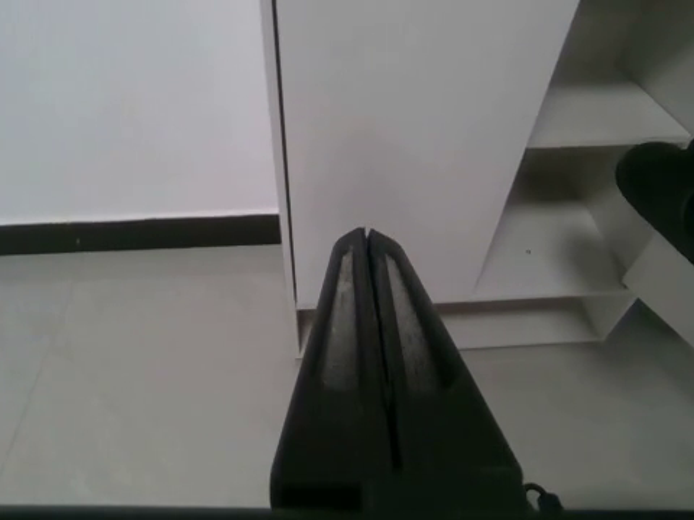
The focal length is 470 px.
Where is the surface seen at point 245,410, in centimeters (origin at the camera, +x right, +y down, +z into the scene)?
(-11.1, 16.4, 50.2)

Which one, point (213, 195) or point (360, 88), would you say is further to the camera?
point (213, 195)

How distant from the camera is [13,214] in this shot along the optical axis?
0.571 m

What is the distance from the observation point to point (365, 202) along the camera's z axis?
0.378 metres

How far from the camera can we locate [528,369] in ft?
1.847

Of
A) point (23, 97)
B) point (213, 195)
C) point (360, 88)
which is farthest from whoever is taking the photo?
point (213, 195)

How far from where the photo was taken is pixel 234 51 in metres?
0.470

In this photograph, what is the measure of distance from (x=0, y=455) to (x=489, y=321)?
55.6 centimetres

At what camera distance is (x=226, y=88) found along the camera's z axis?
496 mm

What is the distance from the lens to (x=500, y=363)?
56.5 centimetres

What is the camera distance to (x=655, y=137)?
1.389 ft

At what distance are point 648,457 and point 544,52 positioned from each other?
0.444 m

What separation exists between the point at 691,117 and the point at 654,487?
0.365m

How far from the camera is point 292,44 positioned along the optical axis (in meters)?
0.281

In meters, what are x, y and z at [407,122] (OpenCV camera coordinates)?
(0.041, -0.096, 0.330)

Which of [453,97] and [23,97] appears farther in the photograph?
[23,97]

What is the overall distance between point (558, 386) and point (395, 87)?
1.367ft

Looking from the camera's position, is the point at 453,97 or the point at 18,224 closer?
the point at 453,97

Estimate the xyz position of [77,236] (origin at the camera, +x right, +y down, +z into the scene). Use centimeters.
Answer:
(-35.4, -3.1, 59.6)

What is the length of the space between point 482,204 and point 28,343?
533 millimetres

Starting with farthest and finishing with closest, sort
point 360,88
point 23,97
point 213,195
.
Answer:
point 213,195, point 23,97, point 360,88

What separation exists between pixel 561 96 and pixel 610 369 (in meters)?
0.328

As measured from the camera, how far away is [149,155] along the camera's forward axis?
53.9 cm
